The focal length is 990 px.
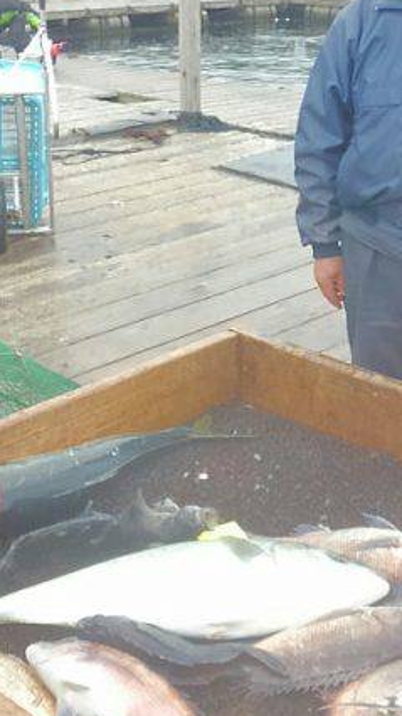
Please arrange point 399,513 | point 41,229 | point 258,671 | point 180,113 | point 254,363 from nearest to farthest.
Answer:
point 258,671 < point 399,513 < point 254,363 < point 41,229 < point 180,113

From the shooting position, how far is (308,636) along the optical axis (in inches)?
62.5

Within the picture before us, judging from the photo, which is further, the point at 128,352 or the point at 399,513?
the point at 128,352

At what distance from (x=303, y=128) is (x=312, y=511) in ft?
3.75

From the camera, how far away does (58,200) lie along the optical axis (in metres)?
6.64

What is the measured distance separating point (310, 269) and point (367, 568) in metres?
3.75

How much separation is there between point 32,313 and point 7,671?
337cm

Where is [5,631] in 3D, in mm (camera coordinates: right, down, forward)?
(-319, 448, 1697)

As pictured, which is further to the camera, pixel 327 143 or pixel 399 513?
pixel 327 143

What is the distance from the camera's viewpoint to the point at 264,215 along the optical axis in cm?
627

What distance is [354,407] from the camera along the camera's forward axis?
228 centimetres

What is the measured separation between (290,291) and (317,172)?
2.41 meters

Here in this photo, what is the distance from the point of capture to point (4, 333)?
4606 millimetres

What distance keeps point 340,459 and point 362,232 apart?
75 cm

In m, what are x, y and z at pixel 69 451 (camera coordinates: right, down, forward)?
(-0.27, 0.19, 2.09)

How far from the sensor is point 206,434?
2.31 metres

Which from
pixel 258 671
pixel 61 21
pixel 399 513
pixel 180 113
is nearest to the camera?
pixel 258 671

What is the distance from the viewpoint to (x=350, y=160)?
259 cm

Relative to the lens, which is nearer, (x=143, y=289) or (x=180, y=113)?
(x=143, y=289)

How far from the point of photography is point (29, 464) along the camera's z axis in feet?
6.61

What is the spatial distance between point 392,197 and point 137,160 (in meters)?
5.27

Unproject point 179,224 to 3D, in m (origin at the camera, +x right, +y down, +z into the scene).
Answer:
(-0.14, -0.83, 6.11)

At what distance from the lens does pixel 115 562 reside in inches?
70.1
